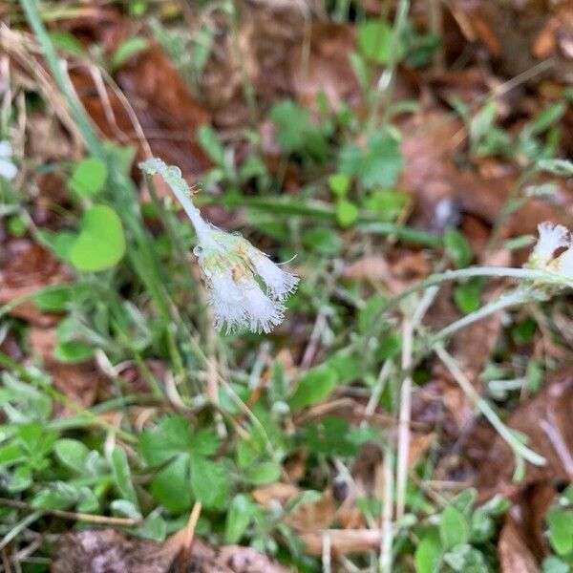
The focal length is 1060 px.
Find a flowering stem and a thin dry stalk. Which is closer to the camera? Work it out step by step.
Flowering stem: at (478, 272), depth ≈ 17.3 cm
Thin dry stalk: at (404, 418), depth ≈ 21.6 cm
Compare the depths: 17.3 < 21.6
Answer: flowering stem
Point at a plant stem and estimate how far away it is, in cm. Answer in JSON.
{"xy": [488, 410], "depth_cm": 21.8}
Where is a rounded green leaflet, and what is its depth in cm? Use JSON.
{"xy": [98, 241], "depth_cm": 21.0}
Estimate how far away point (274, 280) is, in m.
0.166
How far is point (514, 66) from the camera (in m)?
0.267
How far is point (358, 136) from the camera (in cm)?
25.5
